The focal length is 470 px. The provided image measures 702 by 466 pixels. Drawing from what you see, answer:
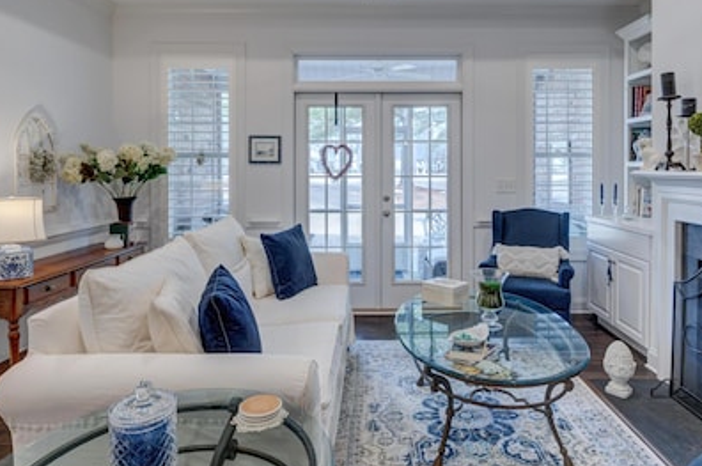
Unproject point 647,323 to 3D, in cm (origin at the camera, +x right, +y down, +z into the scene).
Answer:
(211, 63, 320)

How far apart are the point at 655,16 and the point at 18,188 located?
15.0 feet

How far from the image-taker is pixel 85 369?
1.74m

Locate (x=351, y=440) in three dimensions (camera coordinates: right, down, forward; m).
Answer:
(0.02, 1.01, 2.45)

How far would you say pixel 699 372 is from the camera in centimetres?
258

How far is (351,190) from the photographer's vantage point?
14.5 feet

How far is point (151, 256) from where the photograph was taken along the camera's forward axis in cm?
224

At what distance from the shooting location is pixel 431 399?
2809mm

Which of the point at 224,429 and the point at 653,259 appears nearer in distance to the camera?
the point at 224,429

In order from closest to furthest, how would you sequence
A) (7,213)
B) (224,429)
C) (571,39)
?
(224,429), (7,213), (571,39)

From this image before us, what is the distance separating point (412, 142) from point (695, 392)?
282 cm

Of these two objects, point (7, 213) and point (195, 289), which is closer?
point (195, 289)

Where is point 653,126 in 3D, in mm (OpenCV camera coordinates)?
(2126, -750, 3031)

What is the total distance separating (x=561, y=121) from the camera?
13.6ft

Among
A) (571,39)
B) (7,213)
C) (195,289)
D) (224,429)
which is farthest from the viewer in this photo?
(571,39)

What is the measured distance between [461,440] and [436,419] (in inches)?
8.6

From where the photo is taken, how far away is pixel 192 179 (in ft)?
14.9

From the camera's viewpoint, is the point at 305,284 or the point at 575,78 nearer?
the point at 305,284

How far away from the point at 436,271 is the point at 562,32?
254 centimetres

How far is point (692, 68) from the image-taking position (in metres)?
2.67

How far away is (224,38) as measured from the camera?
4.30 metres

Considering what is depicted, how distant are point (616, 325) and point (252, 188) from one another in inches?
132

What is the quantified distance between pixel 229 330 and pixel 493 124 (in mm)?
3274
